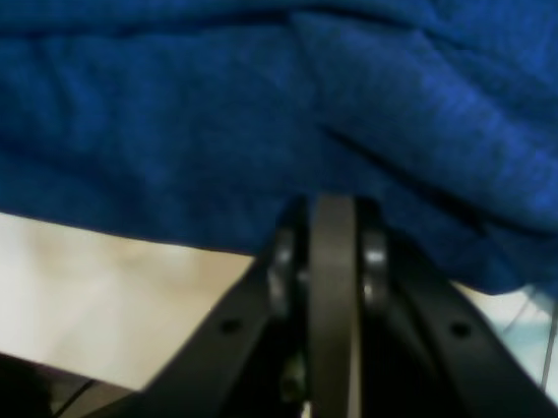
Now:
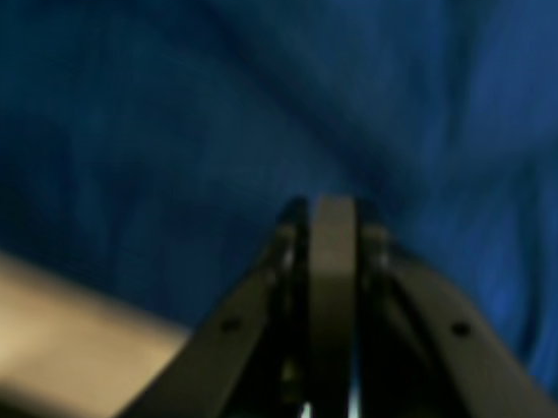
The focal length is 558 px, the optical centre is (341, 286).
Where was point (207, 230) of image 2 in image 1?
[208, 143]
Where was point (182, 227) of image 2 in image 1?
[183, 149]
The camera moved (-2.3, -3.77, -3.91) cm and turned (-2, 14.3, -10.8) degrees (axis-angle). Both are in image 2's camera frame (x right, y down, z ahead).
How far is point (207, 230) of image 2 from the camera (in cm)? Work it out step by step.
Same point in image 1: (208, 143)
Lens distortion: small
Without the rotation = (208, 143) rotated by (2, -14.3, 10.8) degrees = (82, 69)
Shift in y = 69 - 230 = -161 px
Pixels from centre = 69 - 286 = -217 px
Depth = (focal length · move down - pixels from centre · move ahead) / shift = (558 · (-3.77) - (-217) · (-3.91)) / (-161) = (-2103.66 - 848.47) / (-161) = -2952.13 / (-161) = 18.3 cm
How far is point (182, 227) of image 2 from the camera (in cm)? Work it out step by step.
Same point in image 1: (183, 149)
Lens distortion: small
Without the rotation = (183, 149) rotated by (2, -14.3, 10.8) degrees = (51, 68)
Shift in y = 68 - 227 = -159 px
Pixels from centre = 68 - 286 = -218 px
Depth = (focal length · move down - pixels from centre · move ahead) / shift = (558 · (-3.77) - (-218) · (-3.91)) / (-159) = (-2103.66 - 852.38) / (-159) = -2956.04 / (-159) = 18.6 cm
